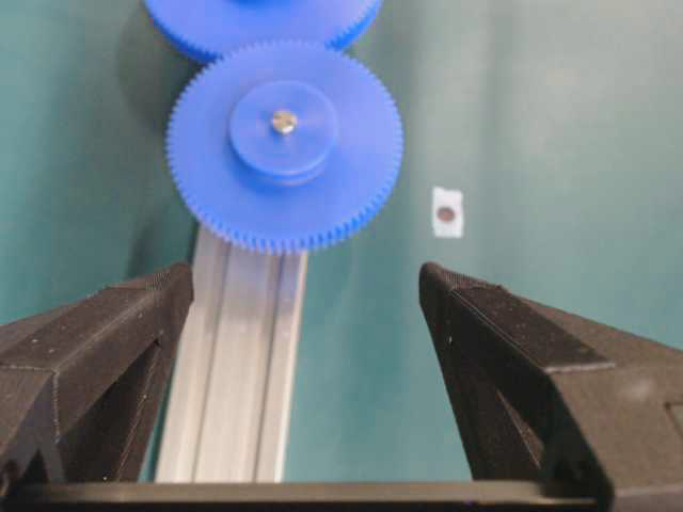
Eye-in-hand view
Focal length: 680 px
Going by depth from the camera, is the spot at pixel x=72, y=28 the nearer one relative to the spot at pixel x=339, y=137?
No.
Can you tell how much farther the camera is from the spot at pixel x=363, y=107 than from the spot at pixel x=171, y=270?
22 cm farther.
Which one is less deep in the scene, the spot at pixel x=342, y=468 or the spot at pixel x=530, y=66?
The spot at pixel x=342, y=468 is closer to the camera.
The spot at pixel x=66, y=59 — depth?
Depth: 46 cm.
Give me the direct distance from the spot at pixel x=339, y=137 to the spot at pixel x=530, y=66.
The distance is about 19 cm.
